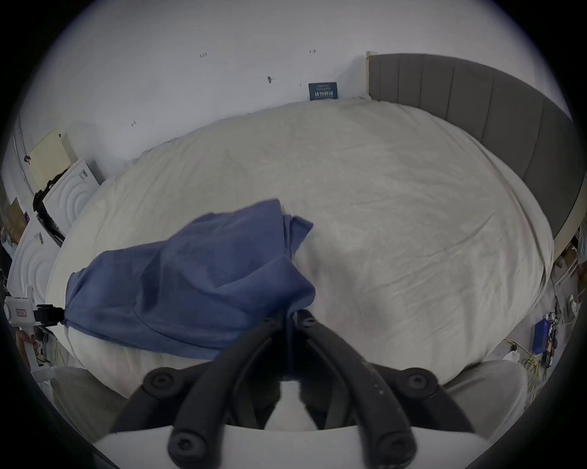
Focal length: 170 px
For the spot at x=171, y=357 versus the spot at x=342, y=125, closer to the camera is the spot at x=171, y=357.
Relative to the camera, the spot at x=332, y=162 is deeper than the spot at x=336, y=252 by 98 millimeters.
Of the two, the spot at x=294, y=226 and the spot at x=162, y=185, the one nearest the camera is the spot at x=294, y=226.
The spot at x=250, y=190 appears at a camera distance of 242 millimeters.
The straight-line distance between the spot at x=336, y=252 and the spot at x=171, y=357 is 203 millimeters.
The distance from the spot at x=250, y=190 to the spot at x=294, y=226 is 106 millimeters.
